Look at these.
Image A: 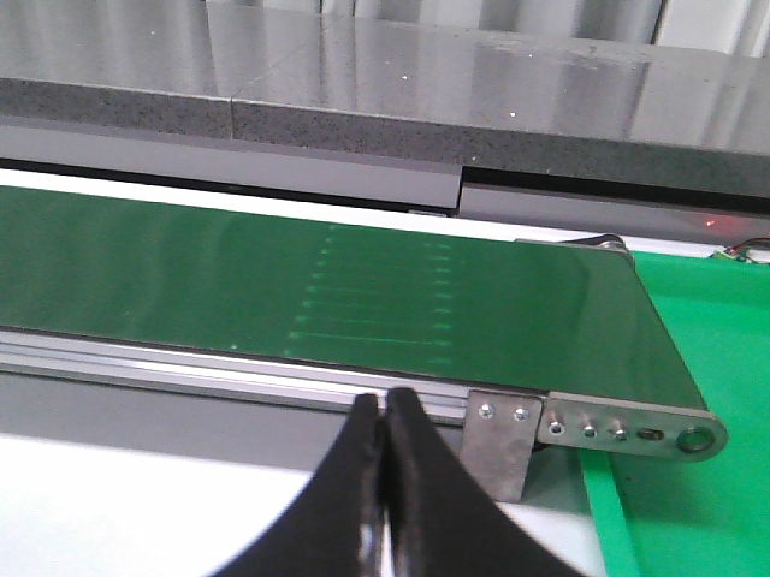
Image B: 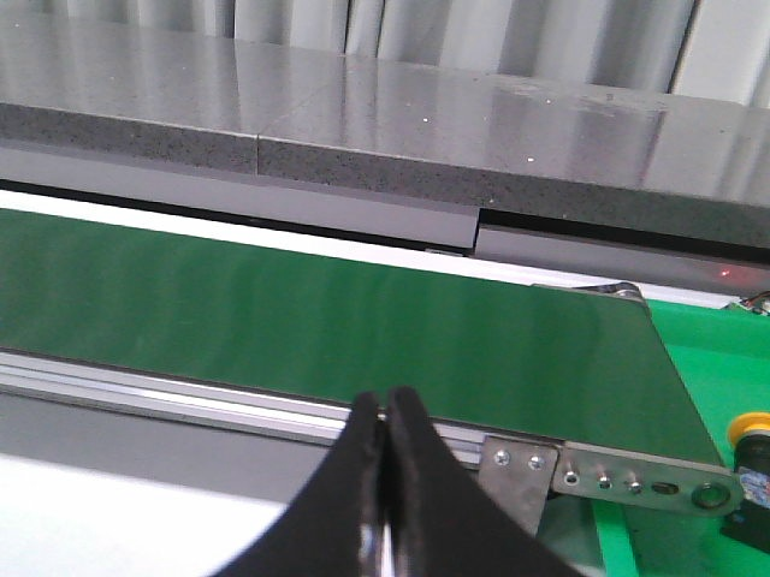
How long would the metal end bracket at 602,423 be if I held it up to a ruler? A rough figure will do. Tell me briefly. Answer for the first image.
About 8cm.
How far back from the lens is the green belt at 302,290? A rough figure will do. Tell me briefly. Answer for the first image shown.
Around 33cm.
